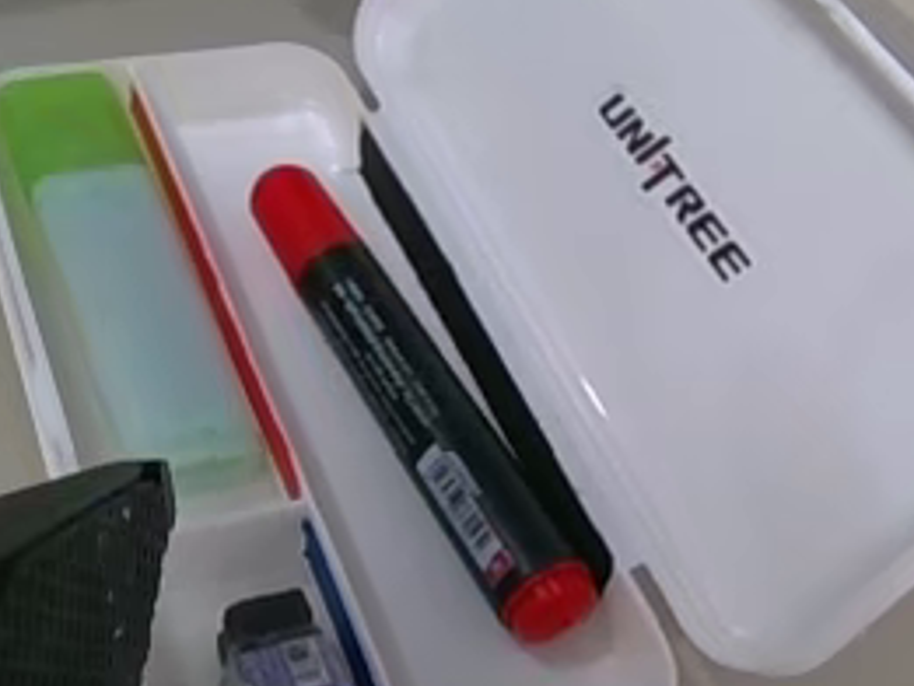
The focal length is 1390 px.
Left or right: which direction should I push the lid to close its gap with the photo's centre line?
A) right
B) left
=> B) left
Which side of the lid do I nudge, left or right, so it ends up farther from the middle of the image?
A) right
B) left
=> B) left
